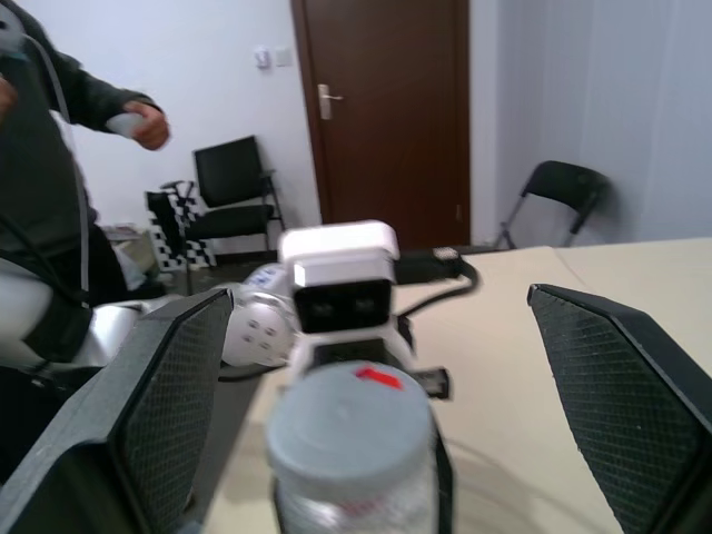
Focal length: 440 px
the lid est. width (centimetres) = 4.7
